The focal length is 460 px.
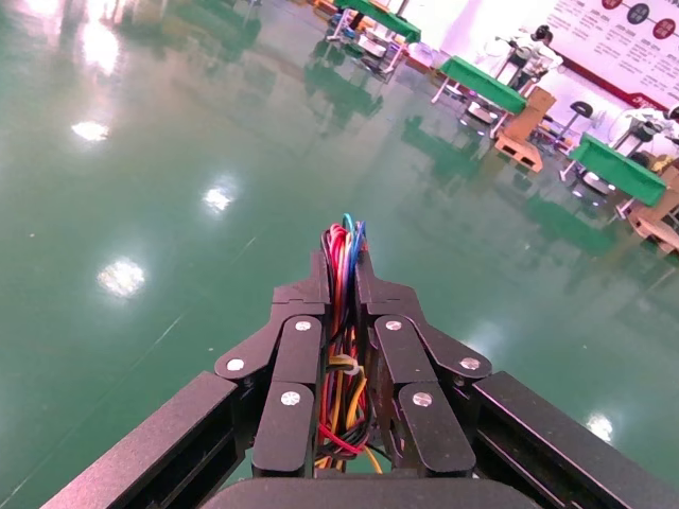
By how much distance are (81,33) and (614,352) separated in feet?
12.423

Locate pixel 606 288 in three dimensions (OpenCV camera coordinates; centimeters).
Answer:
(204.7, 26.6, 368.2)

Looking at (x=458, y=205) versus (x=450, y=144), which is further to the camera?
(x=450, y=144)

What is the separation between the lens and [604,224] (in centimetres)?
528.3

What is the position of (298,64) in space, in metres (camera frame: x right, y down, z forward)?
(-0.389, -1.786, 4.336)

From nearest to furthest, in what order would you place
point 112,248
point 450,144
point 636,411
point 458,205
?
point 112,248 < point 636,411 < point 458,205 < point 450,144

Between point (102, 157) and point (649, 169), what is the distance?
23.087 ft

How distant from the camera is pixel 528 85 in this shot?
20.608 feet

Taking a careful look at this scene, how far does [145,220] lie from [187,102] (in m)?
1.196

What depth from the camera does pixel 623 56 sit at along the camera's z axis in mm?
7204

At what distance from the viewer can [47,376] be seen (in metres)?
1.159

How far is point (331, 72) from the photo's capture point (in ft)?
15.215

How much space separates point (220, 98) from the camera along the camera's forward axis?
2925 millimetres

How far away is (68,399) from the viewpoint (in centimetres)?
114.3

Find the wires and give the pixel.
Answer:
[342, 240]

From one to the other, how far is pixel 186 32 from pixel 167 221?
243.5cm

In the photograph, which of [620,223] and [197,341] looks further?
[620,223]

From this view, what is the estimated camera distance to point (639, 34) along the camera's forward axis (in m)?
7.058
